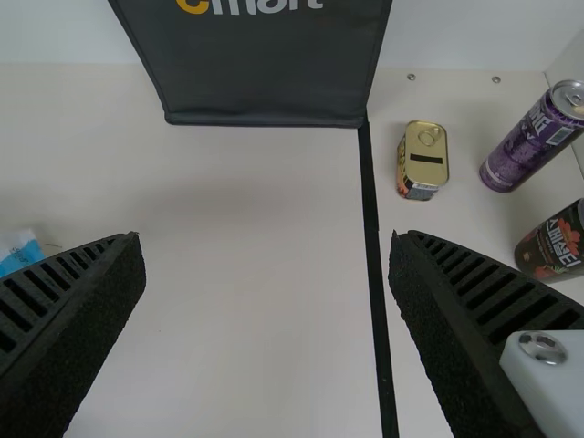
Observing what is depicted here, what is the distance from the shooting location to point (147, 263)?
17.52 inches

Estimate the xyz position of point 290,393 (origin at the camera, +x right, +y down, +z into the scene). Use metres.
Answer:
(-0.002, 0.190, 0.387)

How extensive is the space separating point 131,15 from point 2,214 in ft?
1.029

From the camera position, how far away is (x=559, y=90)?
1.239ft

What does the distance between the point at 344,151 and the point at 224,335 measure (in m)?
0.299

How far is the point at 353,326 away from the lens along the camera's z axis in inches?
16.45

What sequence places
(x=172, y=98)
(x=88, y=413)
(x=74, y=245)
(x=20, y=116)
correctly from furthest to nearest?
(x=20, y=116) > (x=172, y=98) > (x=74, y=245) > (x=88, y=413)

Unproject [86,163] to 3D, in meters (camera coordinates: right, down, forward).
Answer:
(-0.293, -0.078, 0.504)

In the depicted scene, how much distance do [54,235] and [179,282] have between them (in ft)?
0.590

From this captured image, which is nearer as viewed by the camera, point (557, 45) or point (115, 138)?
point (115, 138)

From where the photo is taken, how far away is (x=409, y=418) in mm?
378

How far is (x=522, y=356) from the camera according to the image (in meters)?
0.060

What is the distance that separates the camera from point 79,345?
0.077 meters

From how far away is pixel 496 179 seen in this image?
1.574 feet

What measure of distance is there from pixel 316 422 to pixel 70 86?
23.62 inches

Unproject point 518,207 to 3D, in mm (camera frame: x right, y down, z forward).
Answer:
(311, -15, 489)

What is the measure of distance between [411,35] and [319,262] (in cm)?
37.8

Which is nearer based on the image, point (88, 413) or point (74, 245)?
point (88, 413)

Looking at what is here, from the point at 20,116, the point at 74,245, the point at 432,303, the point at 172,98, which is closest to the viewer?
the point at 432,303

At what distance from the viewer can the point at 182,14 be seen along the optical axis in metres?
0.381

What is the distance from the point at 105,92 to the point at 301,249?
40.1 cm

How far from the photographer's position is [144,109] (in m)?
0.546

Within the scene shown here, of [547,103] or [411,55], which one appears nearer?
[547,103]
